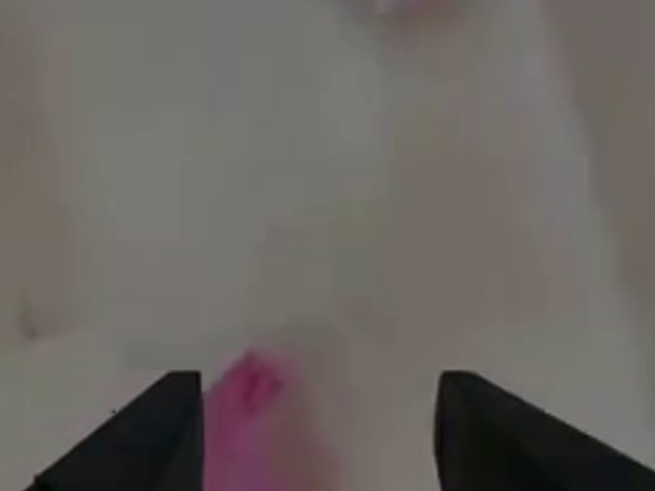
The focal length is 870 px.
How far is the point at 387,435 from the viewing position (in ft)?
0.737

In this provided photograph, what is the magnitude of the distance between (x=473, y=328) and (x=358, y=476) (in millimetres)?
49

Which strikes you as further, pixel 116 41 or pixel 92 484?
pixel 116 41

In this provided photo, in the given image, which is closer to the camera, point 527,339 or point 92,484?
point 92,484

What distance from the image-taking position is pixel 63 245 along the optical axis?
0.232 metres

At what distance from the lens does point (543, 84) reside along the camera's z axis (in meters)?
0.211

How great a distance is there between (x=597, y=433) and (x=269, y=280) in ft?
0.290

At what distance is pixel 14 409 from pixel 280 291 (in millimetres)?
84

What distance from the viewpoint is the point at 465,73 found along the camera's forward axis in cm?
21.3

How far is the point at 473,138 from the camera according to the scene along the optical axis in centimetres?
21.5

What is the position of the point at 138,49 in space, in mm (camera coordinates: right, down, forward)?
(-49, -51, 224)

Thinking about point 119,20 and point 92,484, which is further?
point 119,20

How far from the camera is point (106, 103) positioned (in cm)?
22.6

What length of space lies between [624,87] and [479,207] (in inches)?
1.68

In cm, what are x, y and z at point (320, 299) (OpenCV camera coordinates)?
(-0.2, 1.4, 22.4)

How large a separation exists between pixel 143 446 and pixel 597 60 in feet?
0.537

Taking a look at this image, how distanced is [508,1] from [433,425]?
0.105 metres

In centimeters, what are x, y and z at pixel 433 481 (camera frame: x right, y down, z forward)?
(2.6, 6.0, 22.4)

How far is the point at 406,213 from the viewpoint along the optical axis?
21.8 centimetres

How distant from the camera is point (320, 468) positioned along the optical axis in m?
0.228

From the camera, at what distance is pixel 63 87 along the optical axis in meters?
0.228
